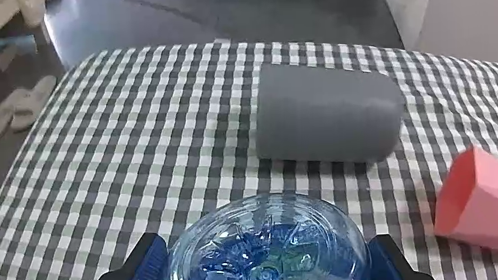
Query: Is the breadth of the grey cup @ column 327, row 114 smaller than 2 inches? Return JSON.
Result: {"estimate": false}
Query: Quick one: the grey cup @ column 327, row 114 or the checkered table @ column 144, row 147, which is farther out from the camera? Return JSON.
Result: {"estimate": "checkered table"}
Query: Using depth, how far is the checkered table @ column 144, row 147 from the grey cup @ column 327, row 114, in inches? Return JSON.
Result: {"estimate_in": 6.0}
